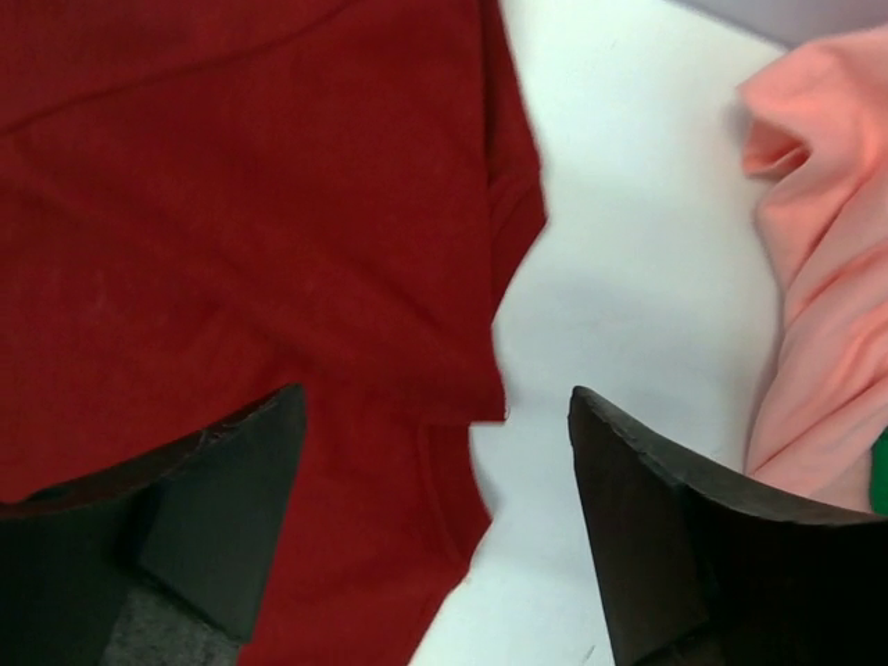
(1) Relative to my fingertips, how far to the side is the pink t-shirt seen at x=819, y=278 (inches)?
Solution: 6.2in right
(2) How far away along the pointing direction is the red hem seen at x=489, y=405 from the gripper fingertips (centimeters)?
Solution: 4.3cm
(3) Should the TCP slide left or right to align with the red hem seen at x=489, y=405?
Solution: right
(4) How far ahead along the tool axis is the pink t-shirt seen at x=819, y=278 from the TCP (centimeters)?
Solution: 8.2cm
